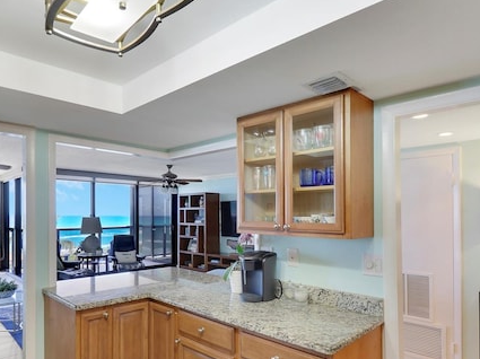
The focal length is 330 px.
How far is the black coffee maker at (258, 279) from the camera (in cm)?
221.5
